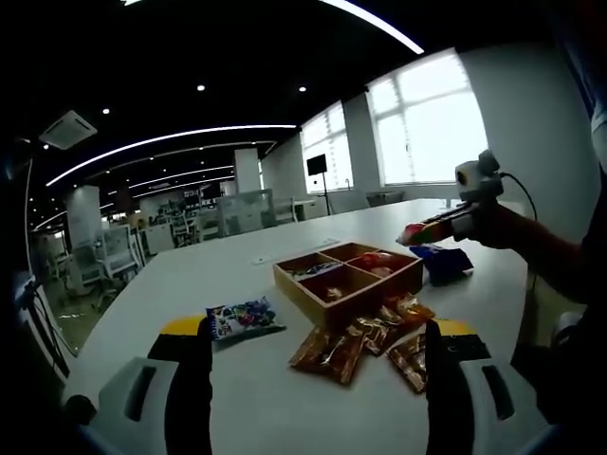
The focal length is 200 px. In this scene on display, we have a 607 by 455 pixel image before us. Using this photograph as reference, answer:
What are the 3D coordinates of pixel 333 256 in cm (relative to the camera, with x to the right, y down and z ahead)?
(4.0, 6.2, 45.2)

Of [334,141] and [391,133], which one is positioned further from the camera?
[334,141]

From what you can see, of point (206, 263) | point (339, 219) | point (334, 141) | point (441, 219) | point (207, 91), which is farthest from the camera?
point (334, 141)

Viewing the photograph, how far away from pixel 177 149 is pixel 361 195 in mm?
4623

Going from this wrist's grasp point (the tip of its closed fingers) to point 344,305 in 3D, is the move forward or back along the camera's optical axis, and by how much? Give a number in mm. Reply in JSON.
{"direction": "forward", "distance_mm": 103}

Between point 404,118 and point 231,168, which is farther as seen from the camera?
point 231,168

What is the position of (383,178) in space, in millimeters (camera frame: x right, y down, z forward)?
(1054, -788, 2914)

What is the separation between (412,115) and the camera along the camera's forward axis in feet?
7.194

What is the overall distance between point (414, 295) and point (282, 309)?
8.60 inches

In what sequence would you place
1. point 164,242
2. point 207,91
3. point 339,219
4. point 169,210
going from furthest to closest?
point 169,210 > point 164,242 > point 207,91 > point 339,219

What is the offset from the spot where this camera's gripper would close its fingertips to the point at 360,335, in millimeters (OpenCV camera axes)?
(53, 69, 73)

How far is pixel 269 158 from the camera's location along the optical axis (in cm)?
602.9

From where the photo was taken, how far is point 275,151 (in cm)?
575.1

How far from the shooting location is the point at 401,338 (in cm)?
19.5

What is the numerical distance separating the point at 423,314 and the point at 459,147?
2.467 metres

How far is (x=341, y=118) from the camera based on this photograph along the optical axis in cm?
334.6

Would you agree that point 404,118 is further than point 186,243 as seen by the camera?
No

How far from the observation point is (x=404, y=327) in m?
0.202

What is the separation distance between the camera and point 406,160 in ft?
8.223

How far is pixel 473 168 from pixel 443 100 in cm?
253.9

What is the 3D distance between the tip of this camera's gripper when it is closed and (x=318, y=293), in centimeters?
19.9

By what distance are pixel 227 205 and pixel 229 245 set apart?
671 mm

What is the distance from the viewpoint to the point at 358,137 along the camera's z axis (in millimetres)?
3073

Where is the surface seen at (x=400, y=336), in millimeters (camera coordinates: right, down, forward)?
(101, 129, 197)

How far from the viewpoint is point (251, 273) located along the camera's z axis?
1.551 ft

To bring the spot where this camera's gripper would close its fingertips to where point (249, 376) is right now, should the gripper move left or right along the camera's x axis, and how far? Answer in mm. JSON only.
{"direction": "left", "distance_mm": 69}

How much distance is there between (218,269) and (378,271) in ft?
1.429
